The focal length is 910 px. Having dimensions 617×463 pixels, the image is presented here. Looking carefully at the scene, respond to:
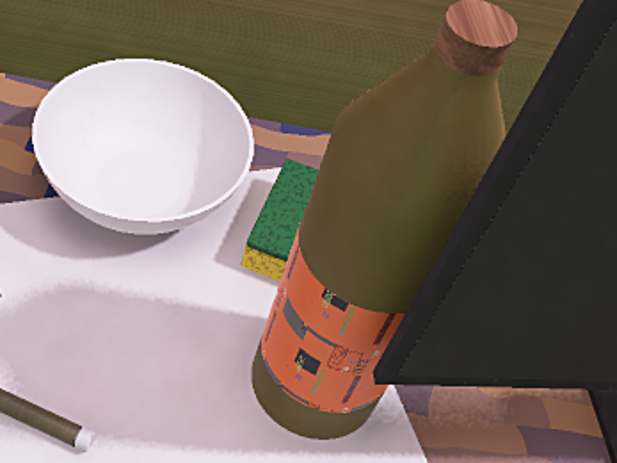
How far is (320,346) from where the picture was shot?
52.8 cm

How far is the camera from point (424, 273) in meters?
0.466

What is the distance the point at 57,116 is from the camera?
682mm

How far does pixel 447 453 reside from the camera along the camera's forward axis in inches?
24.69

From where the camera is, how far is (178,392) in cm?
60.7

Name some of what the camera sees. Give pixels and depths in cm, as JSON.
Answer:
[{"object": "bottle", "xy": [381, 223], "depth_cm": 44.0}]

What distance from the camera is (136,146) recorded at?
72.7 centimetres
